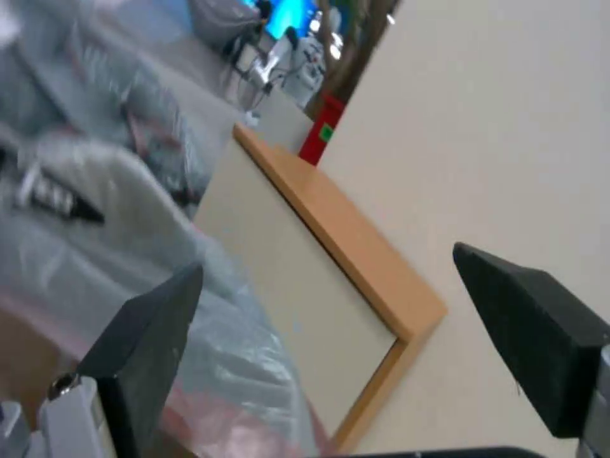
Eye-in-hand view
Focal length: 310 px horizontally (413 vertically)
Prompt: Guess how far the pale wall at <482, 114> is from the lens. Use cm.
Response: Around 65.7 centimetres.

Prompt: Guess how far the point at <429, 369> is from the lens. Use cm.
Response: Around 68.5 centimetres.

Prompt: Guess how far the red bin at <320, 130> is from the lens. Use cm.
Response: Around 104.2 centimetres.

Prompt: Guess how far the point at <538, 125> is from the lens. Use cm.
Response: Around 60.4 centimetres.

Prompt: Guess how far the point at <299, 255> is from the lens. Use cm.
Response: Around 46.8 centimetres.

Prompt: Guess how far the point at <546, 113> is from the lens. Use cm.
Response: Around 59.9 centimetres.

